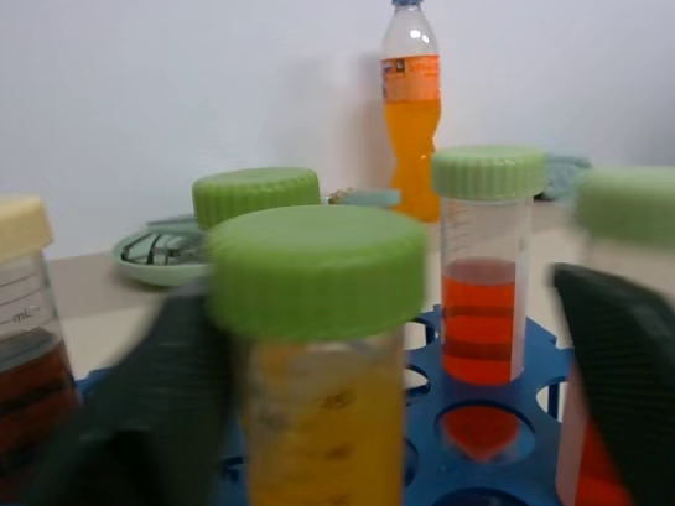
### Depth to the green-capped yellow tube @ (321, 423), please. I need it in mm. Answer in JSON.
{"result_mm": 75}

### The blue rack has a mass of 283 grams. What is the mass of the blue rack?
The blue rack has a mass of 283 grams.

### How far does the surface at (555, 376) sit from the green-capped yellow tube @ (321, 423) (mm)? Answer in JSON.
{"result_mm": 115}

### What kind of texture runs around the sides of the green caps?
The sides of the green caps have vertical ridges.

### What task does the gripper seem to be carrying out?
It seems to be picking up or placing capped tubes in a rack.

### What's nearer the camera in this picture, the surface at (172, 132) or the surface at (362, 504)? Answer in JSON.
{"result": "surface at (362, 504)"}

### Which of the surface at (286, 491) or the surface at (486, 408) is the shorter distance from the camera? Answer in JSON.
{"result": "surface at (286, 491)"}

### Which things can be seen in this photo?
Capped tubes of liquid, a blue rack, a bottle of orange drink, a pale green dish, a table and gripper fingers.

